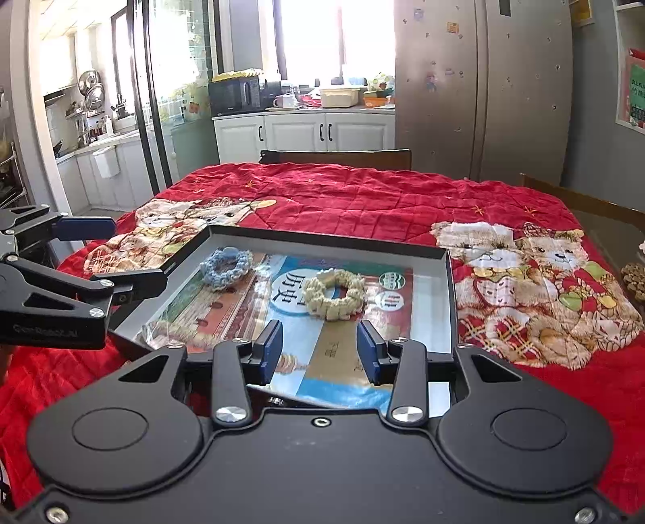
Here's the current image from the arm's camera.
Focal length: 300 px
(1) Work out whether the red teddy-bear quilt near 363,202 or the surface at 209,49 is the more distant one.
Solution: the surface at 209,49
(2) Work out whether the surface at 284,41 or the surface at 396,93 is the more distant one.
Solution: the surface at 284,41
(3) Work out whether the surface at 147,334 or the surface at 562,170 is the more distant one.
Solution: the surface at 562,170
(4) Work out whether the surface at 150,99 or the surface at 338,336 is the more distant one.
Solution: the surface at 150,99
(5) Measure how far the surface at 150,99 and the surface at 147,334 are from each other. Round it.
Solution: 1.91 meters
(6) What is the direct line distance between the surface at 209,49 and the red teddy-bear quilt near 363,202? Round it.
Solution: 2.32 meters
